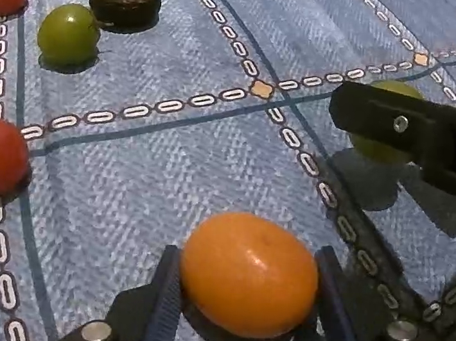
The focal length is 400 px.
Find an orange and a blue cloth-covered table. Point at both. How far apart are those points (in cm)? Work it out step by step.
Orange: pixel (251, 284), depth ≈ 10.0 cm
Blue cloth-covered table: pixel (135, 187), depth ≈ 14.0 cm
Offset across the image ≈ 4.7 cm
Depth offset = 14.0 − 10.0 = 4.0 cm
Straight-line distance = √(offset across the image² + depth offset²) = √(4.7² + 4.0²) = 6.2 cm
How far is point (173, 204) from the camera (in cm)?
14.0
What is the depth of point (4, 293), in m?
0.102
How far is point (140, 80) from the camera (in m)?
0.175
